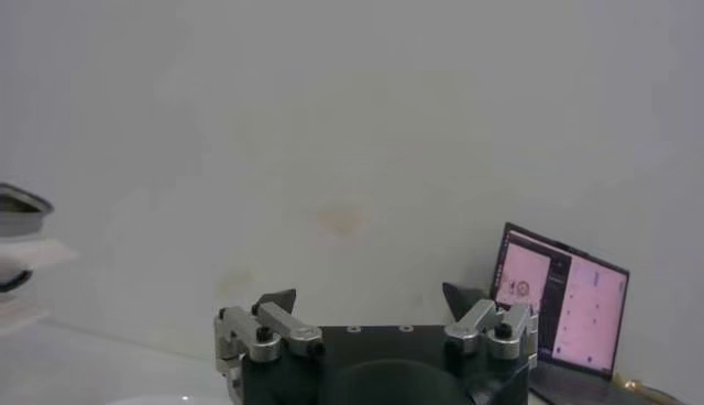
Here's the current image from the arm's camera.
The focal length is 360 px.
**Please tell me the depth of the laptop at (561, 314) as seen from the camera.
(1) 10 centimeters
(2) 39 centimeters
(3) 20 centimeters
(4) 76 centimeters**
4

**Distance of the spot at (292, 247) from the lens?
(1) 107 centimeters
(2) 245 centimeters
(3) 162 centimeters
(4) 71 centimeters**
4

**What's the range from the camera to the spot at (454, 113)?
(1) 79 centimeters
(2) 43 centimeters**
1

